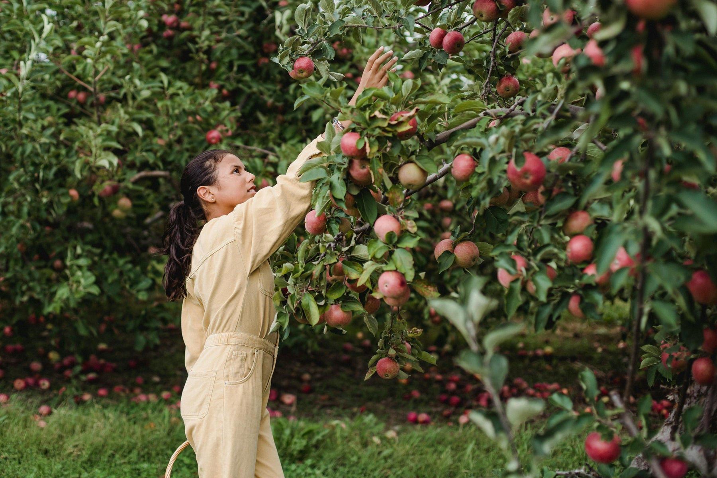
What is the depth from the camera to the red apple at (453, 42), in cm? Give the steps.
Opposite edges: (453, 30), (453, 54)
Actual size across the line of sight ≈ 7.2 cm
Size in pixels = 54 − 30 = 24 px
Focal length ≈ 590 px
Distance from the camera = focal length × actual size / size in pixels = 590 × 7.2 / 24 = 177.0 cm
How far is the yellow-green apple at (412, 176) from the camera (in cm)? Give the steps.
Opposite edges: (397, 176), (427, 176)
Actual size across the line of sight ≈ 7.0 cm
Size in pixels = 427 − 397 = 30 px
Distance from the camera = focal length × actual size / size in pixels = 590 × 7.0 / 30 = 137.7 cm
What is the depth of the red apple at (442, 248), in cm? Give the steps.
Opposite edges: (433, 251), (454, 244)
Actual size across the line of sight ≈ 5.9 cm
Size in pixels = √((454 − 433)² + (251 − 244)²) = 22 px
Distance from the camera = focal length × actual size / size in pixels = 590 × 5.9 / 22 = 158.2 cm
